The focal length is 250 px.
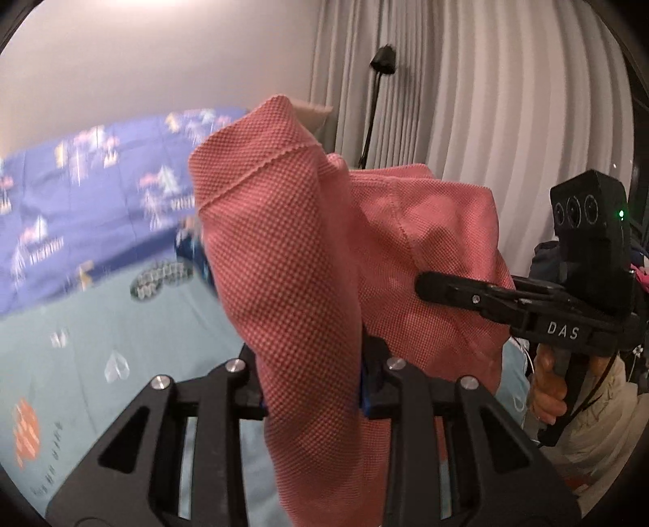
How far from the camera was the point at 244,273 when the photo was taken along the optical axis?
68mm

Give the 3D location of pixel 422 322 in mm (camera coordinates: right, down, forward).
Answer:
(62, 38, 129)

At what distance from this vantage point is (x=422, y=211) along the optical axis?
141 mm

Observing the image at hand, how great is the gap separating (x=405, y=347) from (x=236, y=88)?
1.516 m

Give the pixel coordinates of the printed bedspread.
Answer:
(81, 316)

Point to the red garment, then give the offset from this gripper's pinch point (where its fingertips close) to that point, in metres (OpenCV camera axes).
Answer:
(292,260), offset (-0.006, -0.034, -0.062)

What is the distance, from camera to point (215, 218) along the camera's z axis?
2.83 inches

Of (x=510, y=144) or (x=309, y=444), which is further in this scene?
(x=510, y=144)

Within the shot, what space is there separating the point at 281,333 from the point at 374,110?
144.3 cm

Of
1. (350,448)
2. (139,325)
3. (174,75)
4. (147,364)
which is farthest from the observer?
(174,75)

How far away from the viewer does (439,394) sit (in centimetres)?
6.2

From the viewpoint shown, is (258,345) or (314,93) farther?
(314,93)

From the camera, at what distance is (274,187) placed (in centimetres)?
7.0

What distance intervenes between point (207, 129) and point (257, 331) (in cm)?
125.4

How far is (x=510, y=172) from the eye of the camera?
81.4 cm

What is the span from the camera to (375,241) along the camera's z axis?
134mm

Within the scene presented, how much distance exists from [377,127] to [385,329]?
1.360 m

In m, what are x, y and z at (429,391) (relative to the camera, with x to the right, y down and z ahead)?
(0.034, 0.040, 0.060)

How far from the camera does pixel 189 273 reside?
0.467 meters
